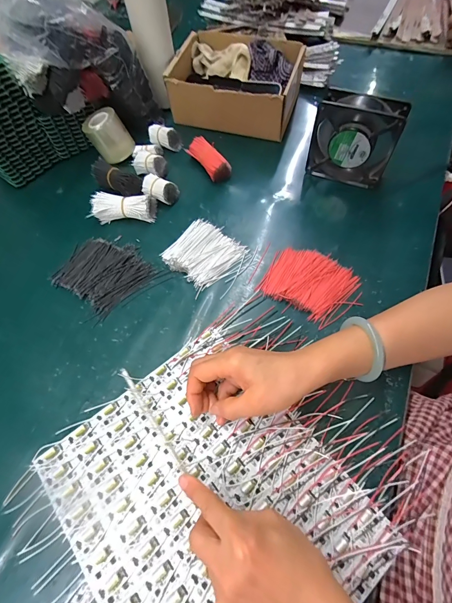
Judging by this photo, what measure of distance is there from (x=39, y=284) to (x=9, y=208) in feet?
0.582

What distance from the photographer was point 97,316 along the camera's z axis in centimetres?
41.3

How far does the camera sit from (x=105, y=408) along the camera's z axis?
1.142ft

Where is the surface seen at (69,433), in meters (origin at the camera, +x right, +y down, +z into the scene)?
(-0.172, 0.145, 0.340)

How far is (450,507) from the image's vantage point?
32.7cm

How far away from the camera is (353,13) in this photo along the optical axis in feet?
2.670

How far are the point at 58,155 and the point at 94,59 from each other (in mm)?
167

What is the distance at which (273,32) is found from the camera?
68.3 cm

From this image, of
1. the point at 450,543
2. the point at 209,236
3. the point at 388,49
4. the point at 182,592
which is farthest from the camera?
the point at 388,49

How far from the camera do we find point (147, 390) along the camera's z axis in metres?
0.363

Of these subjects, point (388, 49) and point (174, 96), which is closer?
point (174, 96)

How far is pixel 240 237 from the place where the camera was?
46.9 cm

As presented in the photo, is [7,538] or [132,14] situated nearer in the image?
[7,538]

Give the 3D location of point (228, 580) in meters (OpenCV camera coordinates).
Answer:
(0.002, 0.202, 0.223)

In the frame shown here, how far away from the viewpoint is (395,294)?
16.26 inches

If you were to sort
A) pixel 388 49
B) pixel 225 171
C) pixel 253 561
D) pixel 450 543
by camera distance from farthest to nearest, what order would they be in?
pixel 388 49 > pixel 225 171 > pixel 450 543 > pixel 253 561

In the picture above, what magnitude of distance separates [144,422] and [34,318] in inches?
8.23

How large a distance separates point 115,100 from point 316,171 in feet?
1.188

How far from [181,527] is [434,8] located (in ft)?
4.012

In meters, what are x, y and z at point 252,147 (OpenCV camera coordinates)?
(0.048, -0.279, 0.566)

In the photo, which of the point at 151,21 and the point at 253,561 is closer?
the point at 253,561

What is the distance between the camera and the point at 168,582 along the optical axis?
0.278m

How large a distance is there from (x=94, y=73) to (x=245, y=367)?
508 mm
